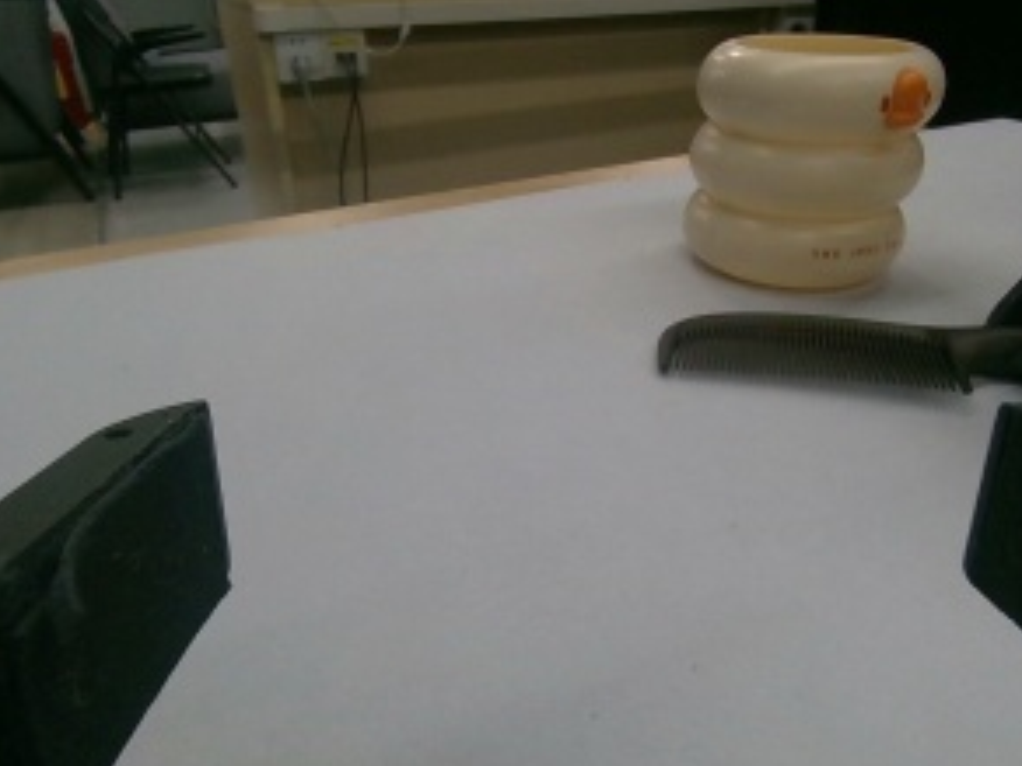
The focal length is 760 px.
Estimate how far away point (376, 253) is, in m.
0.41
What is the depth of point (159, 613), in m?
0.08
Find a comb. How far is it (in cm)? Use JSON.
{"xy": [757, 344], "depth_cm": 29.9}
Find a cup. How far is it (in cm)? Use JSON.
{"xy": [820, 103], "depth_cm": 30.2}
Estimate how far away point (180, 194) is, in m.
3.03
